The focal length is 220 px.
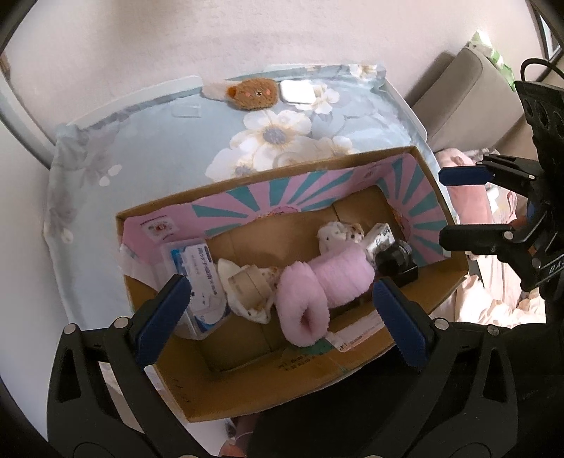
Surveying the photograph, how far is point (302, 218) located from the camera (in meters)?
0.28

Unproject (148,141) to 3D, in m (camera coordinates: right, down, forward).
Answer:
(-0.195, -0.139, 0.256)

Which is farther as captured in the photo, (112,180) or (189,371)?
(112,180)

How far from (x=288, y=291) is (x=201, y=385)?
13.4cm

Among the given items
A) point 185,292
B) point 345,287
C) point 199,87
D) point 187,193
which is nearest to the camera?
point 185,292

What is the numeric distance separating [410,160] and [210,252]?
27.3 centimetres

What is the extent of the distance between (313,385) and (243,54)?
17.77 inches

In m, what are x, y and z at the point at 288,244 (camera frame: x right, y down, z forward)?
(0.011, 0.011, 0.263)

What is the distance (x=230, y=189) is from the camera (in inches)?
6.68

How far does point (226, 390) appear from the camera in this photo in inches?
6.57

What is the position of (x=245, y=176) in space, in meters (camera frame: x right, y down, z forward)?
(-0.026, -0.046, 0.164)

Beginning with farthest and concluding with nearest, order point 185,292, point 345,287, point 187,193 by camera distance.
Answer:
1. point 345,287
2. point 187,193
3. point 185,292

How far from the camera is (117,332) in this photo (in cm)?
6.0

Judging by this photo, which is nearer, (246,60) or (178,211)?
(178,211)

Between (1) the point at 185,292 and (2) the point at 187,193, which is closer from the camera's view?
(1) the point at 185,292

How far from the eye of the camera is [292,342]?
204 millimetres

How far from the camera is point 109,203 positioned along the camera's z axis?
0.22m

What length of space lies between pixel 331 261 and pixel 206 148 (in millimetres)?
220

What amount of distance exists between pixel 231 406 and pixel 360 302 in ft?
0.63

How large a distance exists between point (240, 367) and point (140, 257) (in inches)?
6.46

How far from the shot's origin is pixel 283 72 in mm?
314

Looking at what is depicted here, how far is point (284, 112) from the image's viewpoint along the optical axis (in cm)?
31.7

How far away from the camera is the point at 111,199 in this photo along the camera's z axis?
22.2 cm
